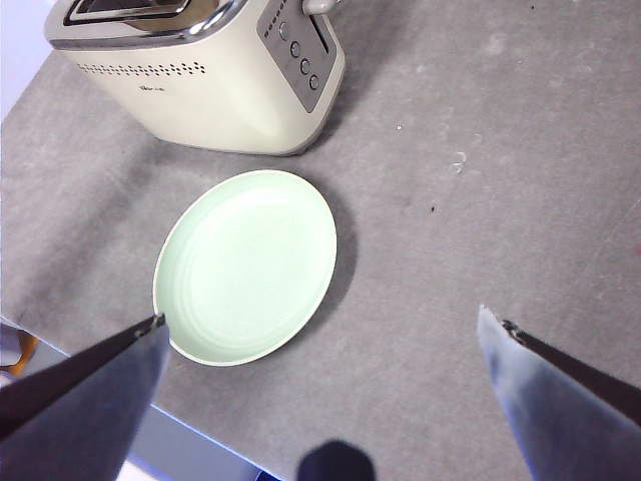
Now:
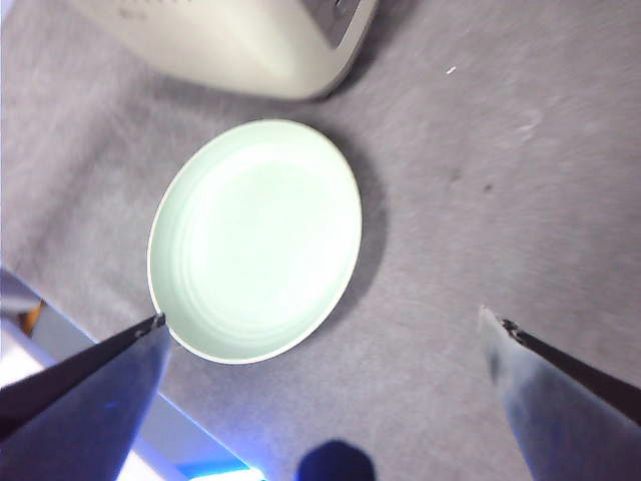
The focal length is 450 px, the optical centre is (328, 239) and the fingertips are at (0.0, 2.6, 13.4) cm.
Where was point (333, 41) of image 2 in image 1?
[308, 108]
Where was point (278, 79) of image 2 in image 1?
[266, 138]
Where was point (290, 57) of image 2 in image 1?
[276, 120]
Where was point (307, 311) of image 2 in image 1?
[294, 316]
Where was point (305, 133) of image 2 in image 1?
[289, 178]
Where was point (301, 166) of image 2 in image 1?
[286, 205]
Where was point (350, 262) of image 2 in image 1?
[328, 271]
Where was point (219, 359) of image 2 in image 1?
[216, 363]
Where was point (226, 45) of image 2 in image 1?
[228, 111]
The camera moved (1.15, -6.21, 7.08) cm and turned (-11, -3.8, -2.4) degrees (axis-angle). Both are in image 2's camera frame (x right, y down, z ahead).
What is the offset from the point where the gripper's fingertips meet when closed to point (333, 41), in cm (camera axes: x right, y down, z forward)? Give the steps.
Match in image 1: (308, 108)
Lens distortion: small
With the camera's turn undone = (308, 108) rotated by (11, 3.8, 2.4) degrees = (345, 7)
Parallax in y = 7 - 41 = -34 px
Pixels from centre = 7 - 239 = -232 px
Depth = (focal length * move down - pixels from centre * move ahead) / parallax = (450 * (-6.21) - (-232) * 7.08) / (-34) = (-2794.5 - (-1642.56)) / (-34) = -1151.94 / (-34) = 33.9 cm
Right of the camera ≈ 0.3 cm
Down from the camera ≈ -14.7 cm
From the fingertips = (right, down, depth) - fingertips = (0.3, -14.7, 33.9) - (0.0, 2.6, 13.4) = (0.3, -17.3, 20.5) cm
Would closing now pinch that exact spot? no
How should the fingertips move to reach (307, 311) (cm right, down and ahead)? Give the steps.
Match in image 1: (294, 316)
Lens distortion: small
With the camera's turn undone = (294, 316) rotated by (11, 3.8, 2.4) degrees = (323, 228)
Parallax in y = 228 - 311 = -83 px
Pixels from centre = 228 - 239 = -11 px
Depth = (focal length * move down - pixels from centre * move ahead) / parallax = (450 * (-6.21) - (-11) * 7.08) / (-83) = (-2794.5 - (-77.88)) / (-83) = -2716.62 / (-83) = 32.7 cm
Right of the camera = (x - centre x) * depth / focal length = (307 - 328) * 32.7 / 450 = -1.5 cm
Down from the camera = (y - centre y) * depth / focal length = (311 - 239) * 32.7 / 450 = 5.2 cm
From the fingertips = (right, down, depth) - fingertips = (-1.5, 5.2, 32.7) - (0.0, 2.6, 13.4) = (-1.5, 2.6, 19.3) cm
Would closing now pinch that exact spot? no
